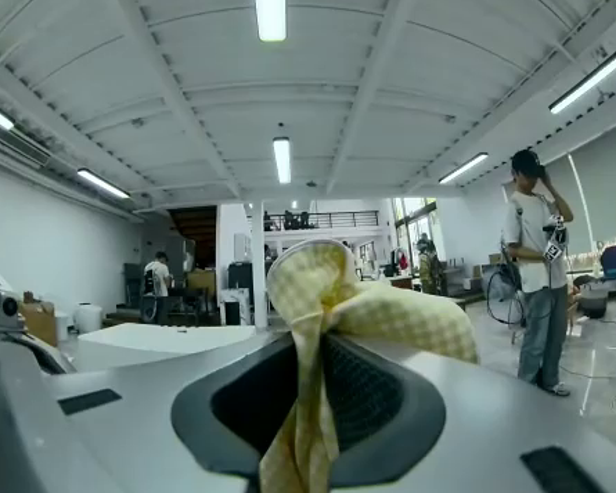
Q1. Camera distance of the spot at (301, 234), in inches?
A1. 194.7 in.

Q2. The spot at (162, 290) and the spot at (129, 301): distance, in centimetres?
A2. 220.9 cm.

